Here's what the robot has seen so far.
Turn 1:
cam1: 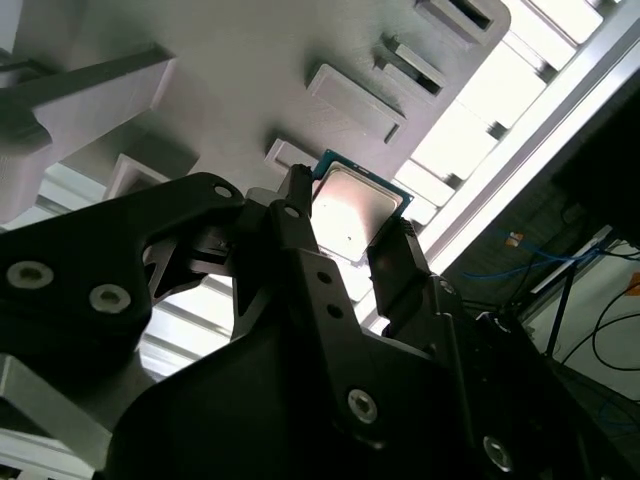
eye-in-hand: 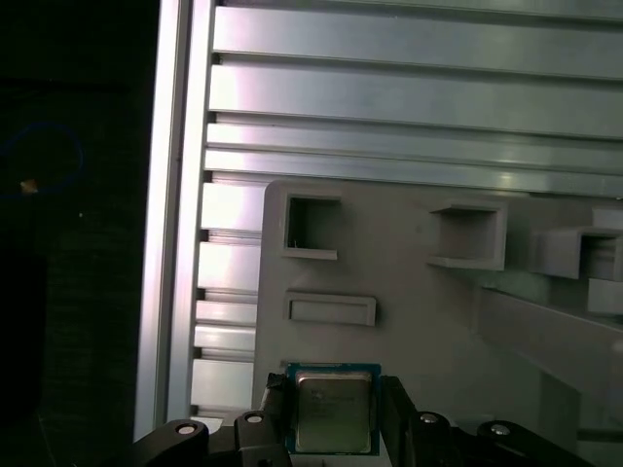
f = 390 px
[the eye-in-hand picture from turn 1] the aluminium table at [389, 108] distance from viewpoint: 10 inches
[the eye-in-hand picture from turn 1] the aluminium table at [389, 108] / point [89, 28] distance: 48 inches
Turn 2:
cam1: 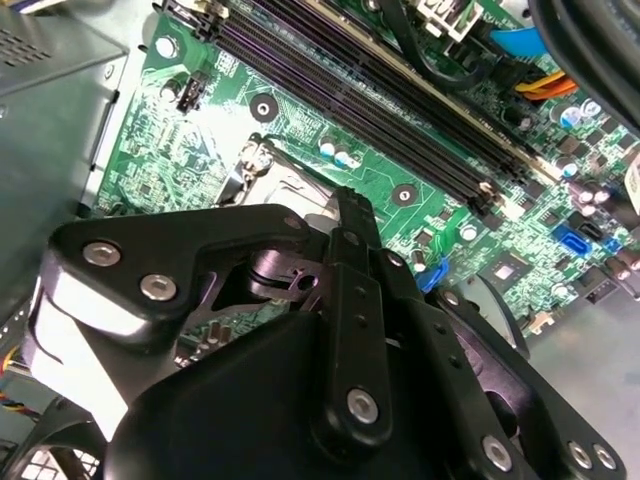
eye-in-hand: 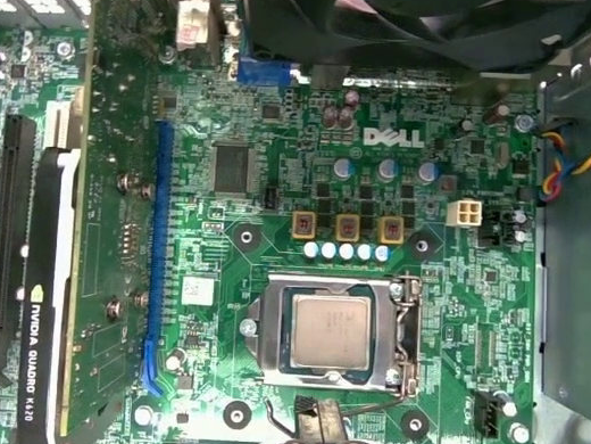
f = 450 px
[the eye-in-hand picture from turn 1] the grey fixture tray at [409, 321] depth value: 10 inches
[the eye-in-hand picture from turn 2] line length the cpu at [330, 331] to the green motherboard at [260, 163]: 3 inches
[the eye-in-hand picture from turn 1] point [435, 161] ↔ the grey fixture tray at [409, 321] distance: 4 inches
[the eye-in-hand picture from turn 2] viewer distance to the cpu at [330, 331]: 7 inches
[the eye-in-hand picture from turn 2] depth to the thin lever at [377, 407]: 7 inches
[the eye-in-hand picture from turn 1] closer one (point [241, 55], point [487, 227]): point [487, 227]
